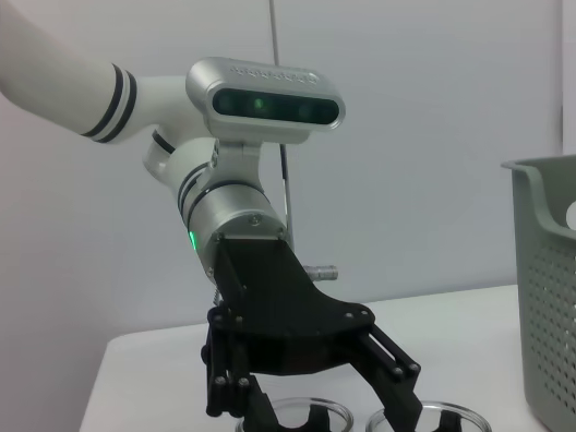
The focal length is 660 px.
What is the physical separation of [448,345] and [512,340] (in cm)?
6.3

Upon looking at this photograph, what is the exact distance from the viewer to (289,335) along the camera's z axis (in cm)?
36.6

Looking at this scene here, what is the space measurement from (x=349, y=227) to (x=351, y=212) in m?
0.02

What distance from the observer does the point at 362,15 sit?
2.616ft

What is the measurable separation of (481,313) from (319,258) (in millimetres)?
209

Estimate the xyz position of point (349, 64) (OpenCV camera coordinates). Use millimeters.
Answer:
(75, -184, 805)

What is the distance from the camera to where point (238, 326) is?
36.9 cm

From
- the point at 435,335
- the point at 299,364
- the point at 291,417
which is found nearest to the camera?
the point at 299,364

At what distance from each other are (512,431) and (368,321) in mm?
182

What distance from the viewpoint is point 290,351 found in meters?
0.37

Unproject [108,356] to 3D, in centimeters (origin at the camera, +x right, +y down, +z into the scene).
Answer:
(-19.7, 15.4, 73.7)

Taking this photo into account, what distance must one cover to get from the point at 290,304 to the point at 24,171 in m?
0.51

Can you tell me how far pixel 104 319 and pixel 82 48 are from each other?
322 mm

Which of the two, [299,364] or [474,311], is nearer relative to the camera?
[299,364]

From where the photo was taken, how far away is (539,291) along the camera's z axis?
465 mm

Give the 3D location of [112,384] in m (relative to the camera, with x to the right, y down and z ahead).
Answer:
(-0.170, 0.164, 0.652)

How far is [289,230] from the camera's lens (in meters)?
0.83

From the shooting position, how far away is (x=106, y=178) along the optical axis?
0.79 meters

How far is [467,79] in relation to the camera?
82.7cm

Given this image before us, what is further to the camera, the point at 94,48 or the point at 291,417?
the point at 94,48

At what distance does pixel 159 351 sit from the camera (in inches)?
28.91

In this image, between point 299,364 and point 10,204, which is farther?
point 10,204

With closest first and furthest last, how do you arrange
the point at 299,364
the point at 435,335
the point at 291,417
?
the point at 299,364 < the point at 291,417 < the point at 435,335
